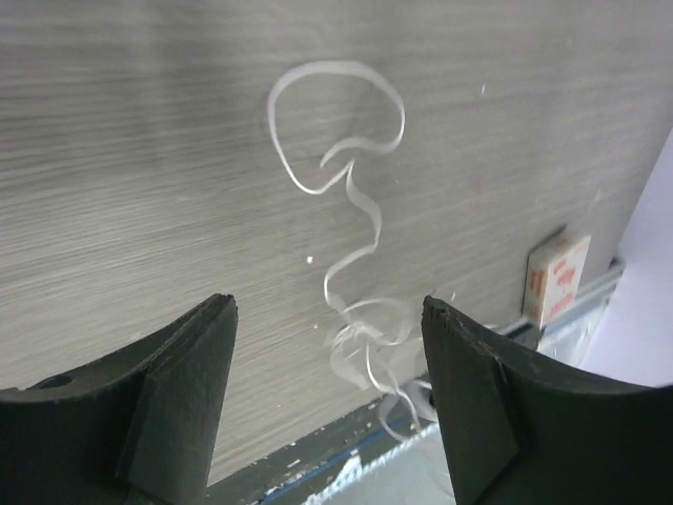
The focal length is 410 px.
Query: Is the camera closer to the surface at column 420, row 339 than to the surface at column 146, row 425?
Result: nope
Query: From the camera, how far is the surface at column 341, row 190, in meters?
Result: 0.264 meters
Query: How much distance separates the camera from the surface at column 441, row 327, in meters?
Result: 0.125 meters
